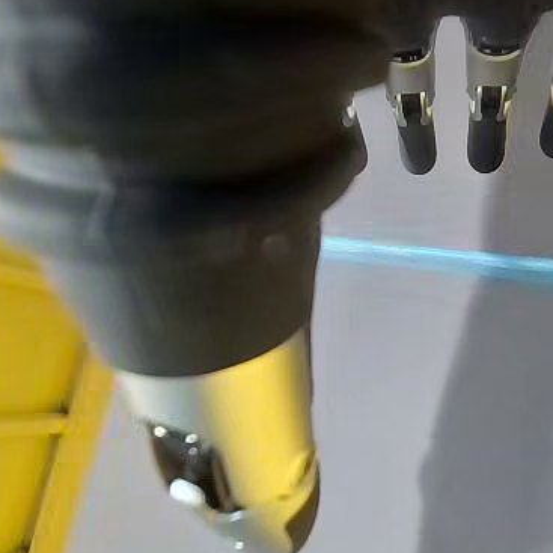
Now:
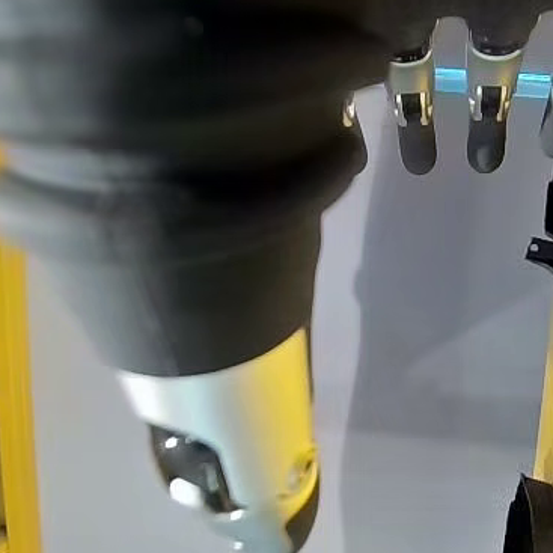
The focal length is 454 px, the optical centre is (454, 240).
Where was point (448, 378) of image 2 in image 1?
out of view
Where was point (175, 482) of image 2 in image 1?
on the gripper
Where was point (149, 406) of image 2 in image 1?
on the gripper
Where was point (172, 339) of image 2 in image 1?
on the gripper
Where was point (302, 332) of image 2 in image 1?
on the gripper
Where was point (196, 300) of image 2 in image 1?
on the gripper
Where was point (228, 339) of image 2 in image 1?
on the gripper
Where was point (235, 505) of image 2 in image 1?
on the gripper
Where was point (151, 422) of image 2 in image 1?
on the gripper
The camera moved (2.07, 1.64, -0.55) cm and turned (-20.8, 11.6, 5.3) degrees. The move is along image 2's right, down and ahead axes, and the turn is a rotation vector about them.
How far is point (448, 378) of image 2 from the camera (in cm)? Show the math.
Match in image 1: out of view, so can't triangulate
Estimated depth ≈ 75.3 cm
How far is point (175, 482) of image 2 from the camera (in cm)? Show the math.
Match in image 1: it moves with the camera, so can't triangulate
Estimated depth ≈ 9.3 cm
